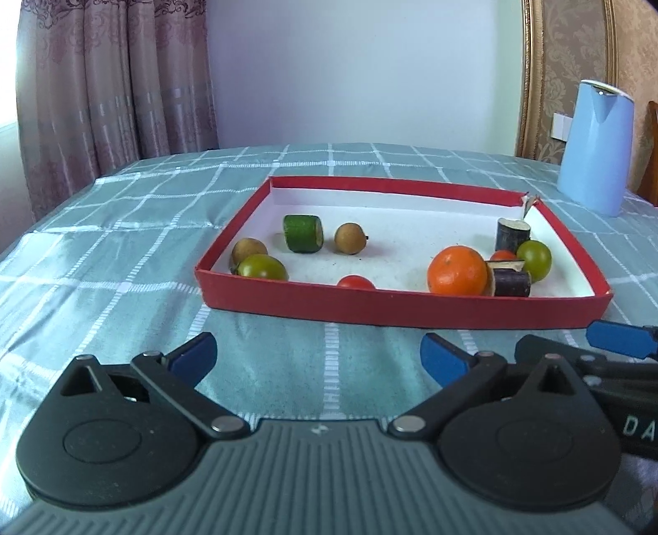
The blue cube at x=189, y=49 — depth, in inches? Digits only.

Not visible.

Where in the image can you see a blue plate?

Can't see any blue plate.

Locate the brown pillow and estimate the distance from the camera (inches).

No brown pillow in this image.

Is the distance from the camera to the matt red cardboard tray at x=394, y=306 smaller than the distance from the camera to the spot at x=175, y=167?

Yes.

